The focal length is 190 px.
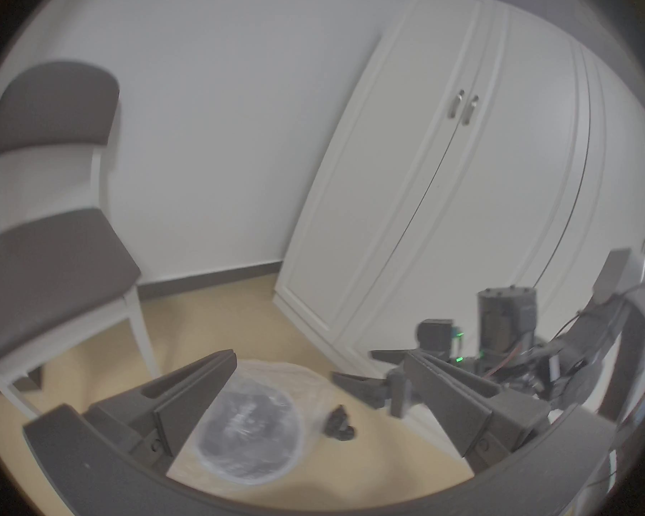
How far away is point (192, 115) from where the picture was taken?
0.405 metres

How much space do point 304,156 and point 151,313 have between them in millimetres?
969

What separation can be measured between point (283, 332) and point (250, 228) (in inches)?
20.22

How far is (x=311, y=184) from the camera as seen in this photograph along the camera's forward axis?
97.5 cm

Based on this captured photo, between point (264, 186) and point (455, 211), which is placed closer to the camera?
point (455, 211)

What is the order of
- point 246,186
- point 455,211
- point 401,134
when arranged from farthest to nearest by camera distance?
point 246,186
point 401,134
point 455,211

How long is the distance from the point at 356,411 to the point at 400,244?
63.6 centimetres

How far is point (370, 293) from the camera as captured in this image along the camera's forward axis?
607 mm

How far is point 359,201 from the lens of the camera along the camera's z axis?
59.7 centimetres

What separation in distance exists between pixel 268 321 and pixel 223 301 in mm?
240

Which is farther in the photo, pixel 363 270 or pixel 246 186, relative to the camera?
pixel 246 186

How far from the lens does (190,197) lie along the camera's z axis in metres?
0.558

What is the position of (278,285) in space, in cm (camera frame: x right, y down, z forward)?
(-21.5, 13.3, 88.8)

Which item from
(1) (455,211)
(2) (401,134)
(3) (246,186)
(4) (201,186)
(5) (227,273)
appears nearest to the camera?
(1) (455,211)

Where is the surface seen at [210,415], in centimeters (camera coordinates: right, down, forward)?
(-22.9, 32.4, 26.7)

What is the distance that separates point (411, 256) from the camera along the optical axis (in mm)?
516

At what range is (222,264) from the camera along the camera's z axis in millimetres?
833

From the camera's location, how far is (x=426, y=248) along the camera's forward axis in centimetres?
48.8

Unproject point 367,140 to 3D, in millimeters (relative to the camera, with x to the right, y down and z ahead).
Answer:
(152, -392, 549)

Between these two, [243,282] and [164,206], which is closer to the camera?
[164,206]

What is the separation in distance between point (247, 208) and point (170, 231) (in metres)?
0.335

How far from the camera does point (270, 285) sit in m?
1.054

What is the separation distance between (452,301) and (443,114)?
542 mm
